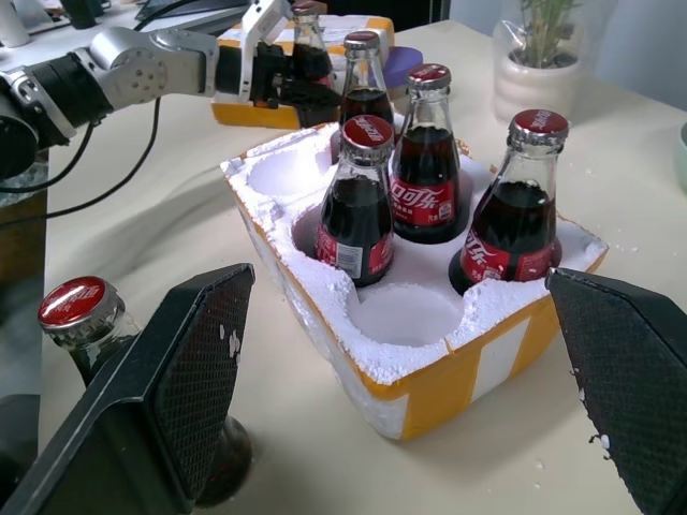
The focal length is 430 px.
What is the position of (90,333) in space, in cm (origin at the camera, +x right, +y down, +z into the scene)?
(-10.2, 3.1, 17.3)

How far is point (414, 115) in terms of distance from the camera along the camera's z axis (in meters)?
0.272

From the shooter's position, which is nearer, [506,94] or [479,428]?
[479,428]

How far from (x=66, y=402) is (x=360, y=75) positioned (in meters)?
0.356

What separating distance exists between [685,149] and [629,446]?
0.507m

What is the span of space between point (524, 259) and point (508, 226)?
0.071ft

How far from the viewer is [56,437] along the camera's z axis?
5.4 cm

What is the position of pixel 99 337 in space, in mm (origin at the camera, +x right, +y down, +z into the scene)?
(-100, 33, 176)

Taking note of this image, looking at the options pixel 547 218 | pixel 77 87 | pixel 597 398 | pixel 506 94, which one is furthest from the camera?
pixel 506 94

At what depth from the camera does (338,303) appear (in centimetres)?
24.4

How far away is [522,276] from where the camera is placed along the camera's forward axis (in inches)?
9.53

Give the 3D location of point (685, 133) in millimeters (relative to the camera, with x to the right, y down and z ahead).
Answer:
(381, -136, 458)

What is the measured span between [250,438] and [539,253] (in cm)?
22.6

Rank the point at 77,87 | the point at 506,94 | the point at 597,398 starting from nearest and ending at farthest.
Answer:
the point at 597,398 < the point at 77,87 < the point at 506,94

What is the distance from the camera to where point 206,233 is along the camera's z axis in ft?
1.515

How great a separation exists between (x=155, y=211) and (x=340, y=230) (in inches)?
12.69

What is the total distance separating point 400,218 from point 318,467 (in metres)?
0.180

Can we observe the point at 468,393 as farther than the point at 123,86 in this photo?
No

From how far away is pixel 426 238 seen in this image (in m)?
0.309

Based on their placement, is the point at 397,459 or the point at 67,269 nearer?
the point at 397,459

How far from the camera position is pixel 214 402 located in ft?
0.244

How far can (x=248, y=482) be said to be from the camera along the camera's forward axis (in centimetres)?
27.7

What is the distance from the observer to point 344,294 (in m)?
0.249
